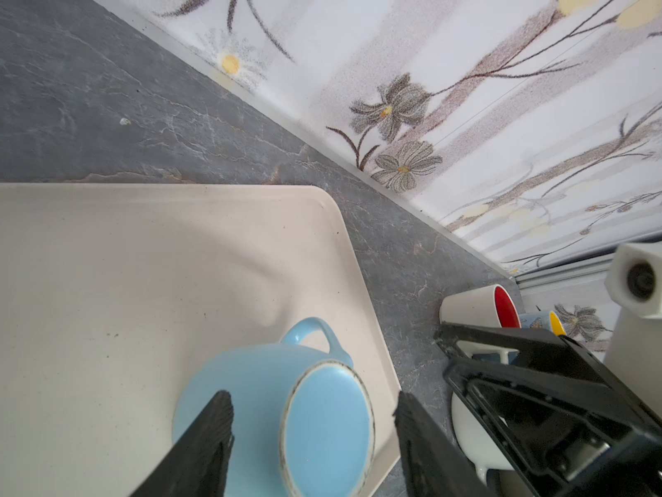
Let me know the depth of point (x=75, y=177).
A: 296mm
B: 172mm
B: 172mm
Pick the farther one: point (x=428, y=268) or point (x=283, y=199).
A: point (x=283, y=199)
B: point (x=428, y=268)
B: point (x=428, y=268)
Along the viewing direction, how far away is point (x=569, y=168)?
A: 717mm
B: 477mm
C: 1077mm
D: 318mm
B: 477mm
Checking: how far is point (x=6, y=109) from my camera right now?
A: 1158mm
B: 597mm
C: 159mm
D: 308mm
C: 159mm
